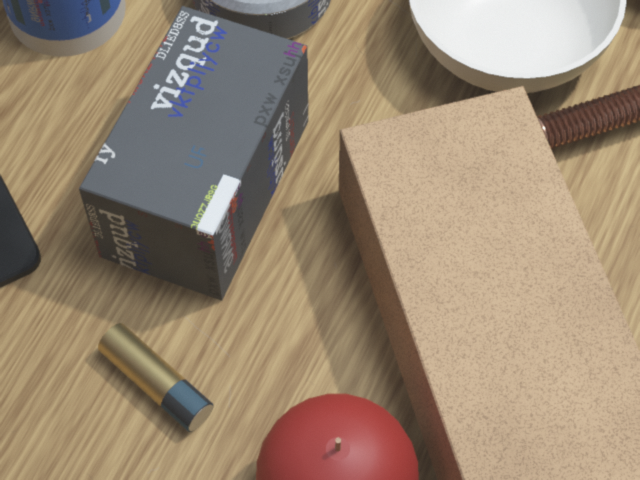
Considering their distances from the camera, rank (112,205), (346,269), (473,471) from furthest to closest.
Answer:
(346,269) → (112,205) → (473,471)

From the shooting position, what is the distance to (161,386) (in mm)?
659

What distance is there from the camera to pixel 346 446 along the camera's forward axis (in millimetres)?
590

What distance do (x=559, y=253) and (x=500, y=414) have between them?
0.294ft

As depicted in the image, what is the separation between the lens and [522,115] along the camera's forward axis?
0.687 metres

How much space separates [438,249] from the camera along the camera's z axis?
2.127ft

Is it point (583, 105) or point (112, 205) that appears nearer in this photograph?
point (112, 205)

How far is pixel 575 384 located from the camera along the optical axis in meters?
0.614

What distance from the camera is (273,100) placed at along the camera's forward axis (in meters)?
0.678

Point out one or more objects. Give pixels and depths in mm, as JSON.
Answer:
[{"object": "battery", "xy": [155, 377], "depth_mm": 661}]

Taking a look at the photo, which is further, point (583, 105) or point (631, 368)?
point (583, 105)

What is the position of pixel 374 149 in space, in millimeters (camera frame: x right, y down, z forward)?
(27, -46, 677)

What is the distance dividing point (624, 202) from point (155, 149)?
0.258 meters

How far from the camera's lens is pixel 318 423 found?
0.597 meters

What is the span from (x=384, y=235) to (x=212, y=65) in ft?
0.421

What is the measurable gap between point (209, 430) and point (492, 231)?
171 mm

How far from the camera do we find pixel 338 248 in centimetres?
71.7

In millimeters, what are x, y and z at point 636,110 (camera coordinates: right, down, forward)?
(173, -71, 732)
